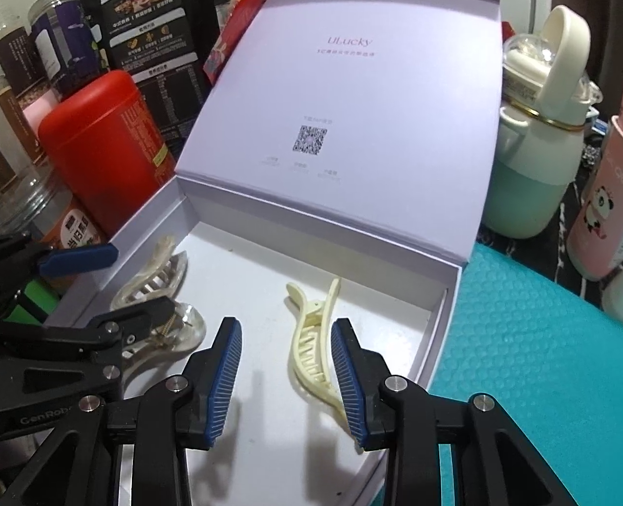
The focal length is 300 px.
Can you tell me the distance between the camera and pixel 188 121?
26.9 cm

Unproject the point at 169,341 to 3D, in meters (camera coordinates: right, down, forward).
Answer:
(-0.092, 0.059, 0.176)

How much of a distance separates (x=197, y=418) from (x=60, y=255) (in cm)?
14.2

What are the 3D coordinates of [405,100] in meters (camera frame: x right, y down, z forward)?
(0.059, -0.093, 0.162)

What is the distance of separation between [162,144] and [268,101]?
11.3 cm

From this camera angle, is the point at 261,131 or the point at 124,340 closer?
the point at 124,340

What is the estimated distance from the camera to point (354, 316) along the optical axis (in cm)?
19.4

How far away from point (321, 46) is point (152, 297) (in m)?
0.22

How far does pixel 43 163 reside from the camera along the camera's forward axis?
16.9 cm

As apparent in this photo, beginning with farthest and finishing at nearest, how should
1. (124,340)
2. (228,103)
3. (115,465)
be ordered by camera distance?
(228,103)
(124,340)
(115,465)

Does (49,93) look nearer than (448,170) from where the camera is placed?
No

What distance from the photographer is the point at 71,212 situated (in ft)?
0.65

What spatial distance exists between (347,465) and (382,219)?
0.462 feet

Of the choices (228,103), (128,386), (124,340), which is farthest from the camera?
(228,103)

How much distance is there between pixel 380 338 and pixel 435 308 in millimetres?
39

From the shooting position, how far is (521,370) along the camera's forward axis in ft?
0.50

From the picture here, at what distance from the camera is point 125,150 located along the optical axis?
19.7 centimetres

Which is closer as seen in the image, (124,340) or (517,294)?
(124,340)

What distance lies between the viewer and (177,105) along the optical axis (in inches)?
9.97

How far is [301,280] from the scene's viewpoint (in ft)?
0.71

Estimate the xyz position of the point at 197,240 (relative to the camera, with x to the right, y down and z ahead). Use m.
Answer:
(-0.100, -0.011, 0.250)

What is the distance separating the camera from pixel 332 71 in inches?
7.18

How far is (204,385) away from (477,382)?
16.3 cm
